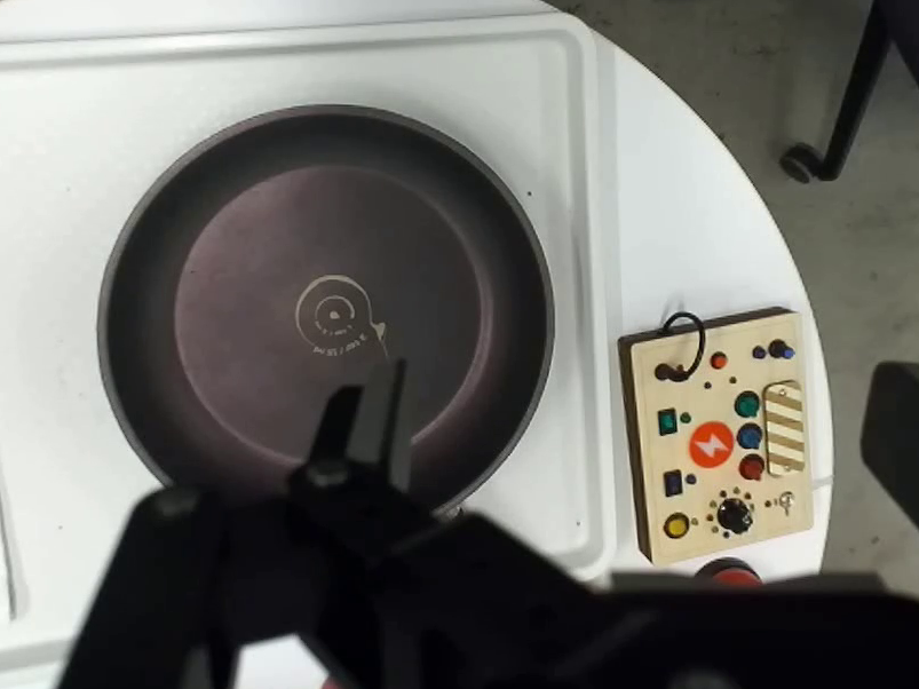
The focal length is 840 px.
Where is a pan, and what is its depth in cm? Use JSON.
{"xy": [326, 303], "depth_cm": 61.5}
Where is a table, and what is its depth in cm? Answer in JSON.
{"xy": [670, 166], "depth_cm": 65.0}
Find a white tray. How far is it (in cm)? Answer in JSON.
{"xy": [41, 338], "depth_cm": 59.4}
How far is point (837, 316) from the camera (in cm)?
138.2
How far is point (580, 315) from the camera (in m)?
0.654
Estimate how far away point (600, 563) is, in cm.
68.5
